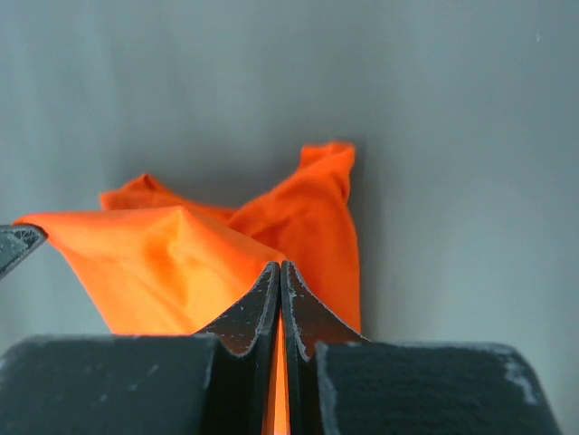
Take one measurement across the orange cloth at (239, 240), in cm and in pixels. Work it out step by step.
Actual span ≈ 21.0 cm
Endpoints: (55, 248), (355, 236)
Apparent span = sqrt((355 - 55)^2 + (248 - 236)^2) = 300 px
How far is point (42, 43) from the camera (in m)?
0.35
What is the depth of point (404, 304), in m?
0.25
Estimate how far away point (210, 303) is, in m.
0.22
